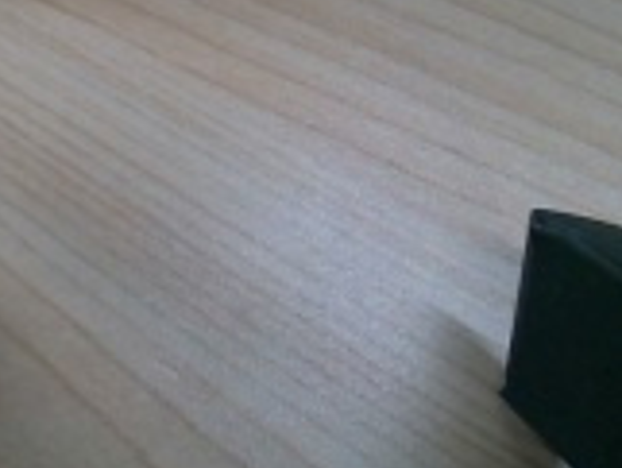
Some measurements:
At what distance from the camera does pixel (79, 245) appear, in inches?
Roughly 4.3in from the viewpoint.
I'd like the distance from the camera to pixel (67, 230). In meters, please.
0.110m, roughly.
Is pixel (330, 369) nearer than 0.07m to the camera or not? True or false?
False.
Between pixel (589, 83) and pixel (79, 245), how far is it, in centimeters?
Best guess: 8.2cm.
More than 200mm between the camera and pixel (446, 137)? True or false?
False.
